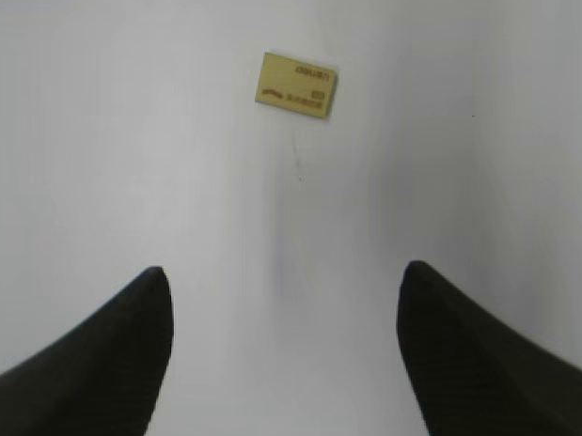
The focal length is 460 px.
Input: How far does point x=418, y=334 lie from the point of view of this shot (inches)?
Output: Its depth is about 4.3 inches.
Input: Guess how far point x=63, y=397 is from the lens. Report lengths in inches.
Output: It's about 2.6 inches away.
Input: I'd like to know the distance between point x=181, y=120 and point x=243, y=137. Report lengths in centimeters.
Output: 2.8 centimeters
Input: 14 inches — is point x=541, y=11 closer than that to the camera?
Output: Yes
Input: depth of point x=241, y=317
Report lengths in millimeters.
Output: Around 224 millimeters.
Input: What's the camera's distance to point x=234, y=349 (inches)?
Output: Point x=234, y=349 sits about 8.9 inches away.
